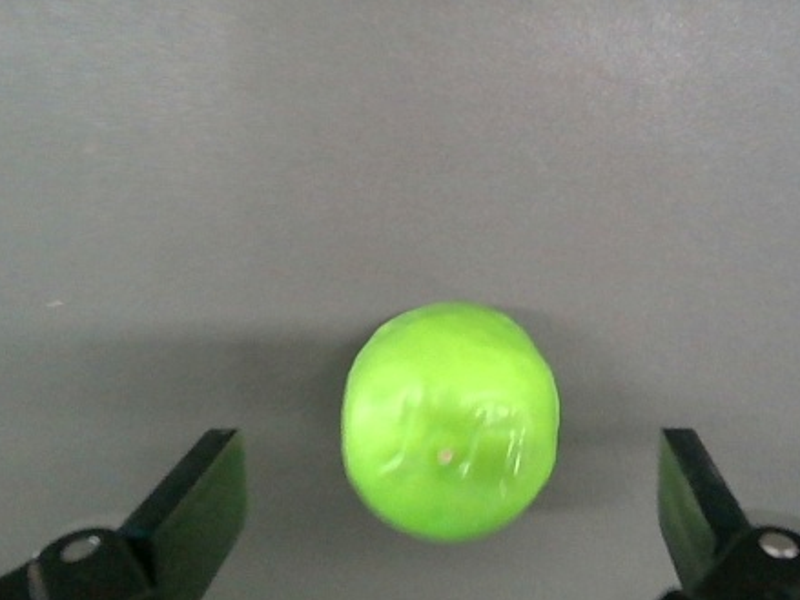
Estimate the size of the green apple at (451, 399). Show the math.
Physical size ≈ 7.2 cm
Edge pixels: (451, 303), (451, 540)
Size in the image = 540 − 303 = 237 px
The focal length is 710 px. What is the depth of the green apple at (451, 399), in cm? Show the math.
Depth = focal length × physical size ÷ size in the image = 710 × 7.2 ÷ 237 = 21.6 cm
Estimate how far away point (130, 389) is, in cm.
28.0
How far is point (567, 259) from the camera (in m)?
0.28
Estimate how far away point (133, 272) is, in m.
0.28
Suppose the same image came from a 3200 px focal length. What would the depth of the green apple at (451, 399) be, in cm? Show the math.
Depth = focal length × physical size ÷ size in the image = 3200 × 7.2 ÷ 237 = 97.2 cm
